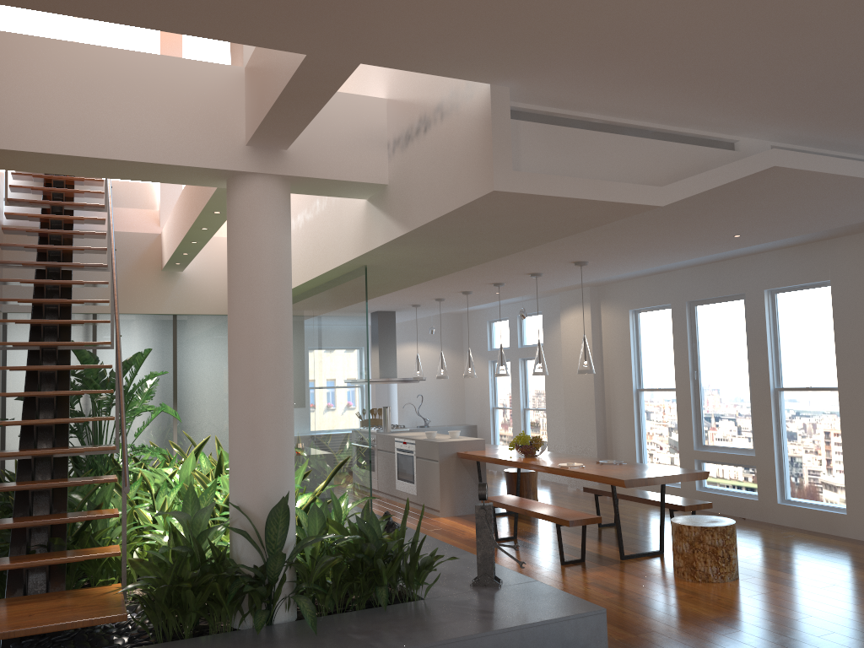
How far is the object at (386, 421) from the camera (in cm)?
1018.6
